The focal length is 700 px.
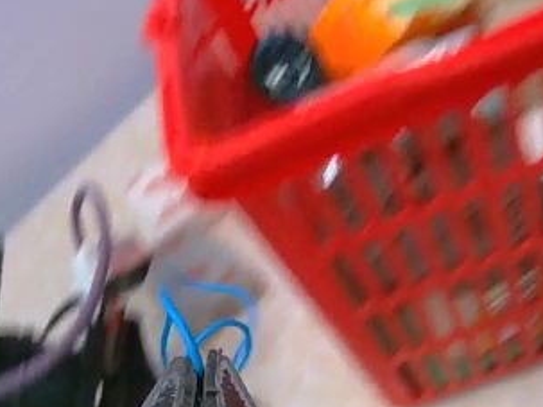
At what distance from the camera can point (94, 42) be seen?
2.867 feet

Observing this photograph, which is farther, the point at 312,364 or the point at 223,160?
the point at 312,364

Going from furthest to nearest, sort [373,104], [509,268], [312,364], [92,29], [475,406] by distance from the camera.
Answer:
[92,29], [312,364], [475,406], [509,268], [373,104]

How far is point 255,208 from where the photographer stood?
281 millimetres

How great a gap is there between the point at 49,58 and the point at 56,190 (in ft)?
0.53

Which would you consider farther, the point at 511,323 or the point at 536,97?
the point at 511,323

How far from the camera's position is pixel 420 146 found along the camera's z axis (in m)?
0.27

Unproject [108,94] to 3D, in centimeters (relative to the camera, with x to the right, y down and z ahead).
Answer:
(-20.8, -13.8, 90.0)

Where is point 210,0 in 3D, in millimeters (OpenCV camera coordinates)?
(-51, -164, 589)

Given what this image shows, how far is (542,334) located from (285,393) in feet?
0.55

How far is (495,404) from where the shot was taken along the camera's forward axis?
0.41 metres

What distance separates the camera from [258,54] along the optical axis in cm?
50.1

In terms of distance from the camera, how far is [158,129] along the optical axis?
2.649 ft

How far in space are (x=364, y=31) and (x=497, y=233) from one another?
0.27 metres

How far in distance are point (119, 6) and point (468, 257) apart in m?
0.69

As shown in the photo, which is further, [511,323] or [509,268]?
[511,323]

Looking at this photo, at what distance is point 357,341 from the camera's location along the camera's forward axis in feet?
1.18

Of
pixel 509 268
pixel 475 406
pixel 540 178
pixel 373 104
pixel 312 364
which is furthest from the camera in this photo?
pixel 312 364

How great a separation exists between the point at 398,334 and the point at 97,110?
0.63 m

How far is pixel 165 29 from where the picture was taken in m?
0.36

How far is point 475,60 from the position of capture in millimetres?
241

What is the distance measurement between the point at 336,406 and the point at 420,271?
15.3 cm

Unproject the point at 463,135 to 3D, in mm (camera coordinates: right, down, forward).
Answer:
(71, -25, 269)
